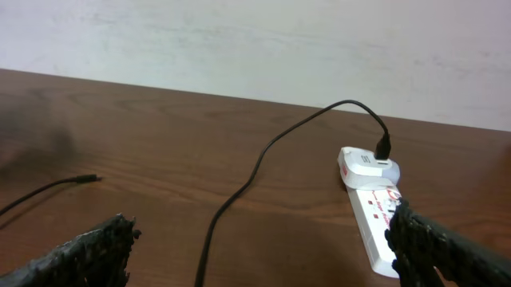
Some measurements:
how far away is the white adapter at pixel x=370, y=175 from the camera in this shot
about 322 millimetres
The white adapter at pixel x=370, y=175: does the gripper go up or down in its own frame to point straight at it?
down
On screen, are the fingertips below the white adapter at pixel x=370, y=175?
yes
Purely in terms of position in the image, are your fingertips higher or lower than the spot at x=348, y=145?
lower
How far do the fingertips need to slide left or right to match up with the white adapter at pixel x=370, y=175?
144 millimetres to the right
